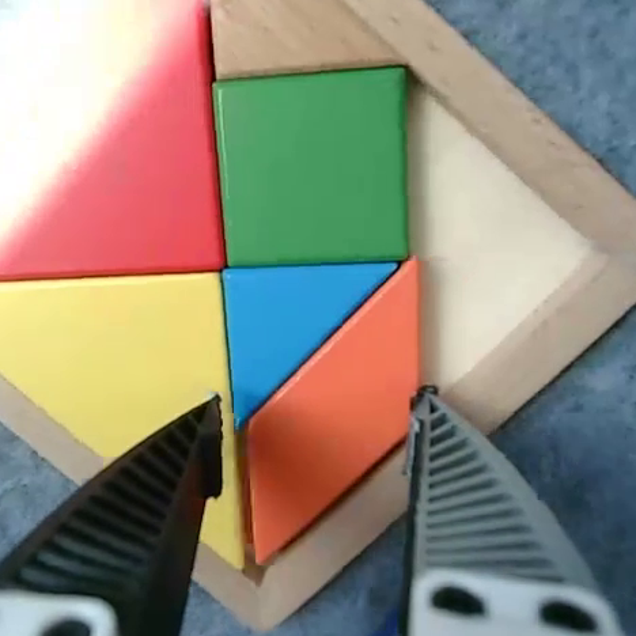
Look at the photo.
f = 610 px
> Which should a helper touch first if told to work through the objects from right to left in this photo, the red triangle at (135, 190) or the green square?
the green square
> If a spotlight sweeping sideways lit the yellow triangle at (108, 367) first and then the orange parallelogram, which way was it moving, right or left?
right
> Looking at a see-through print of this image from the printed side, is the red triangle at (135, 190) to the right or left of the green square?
left
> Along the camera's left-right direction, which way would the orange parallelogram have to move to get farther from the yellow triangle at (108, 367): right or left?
right
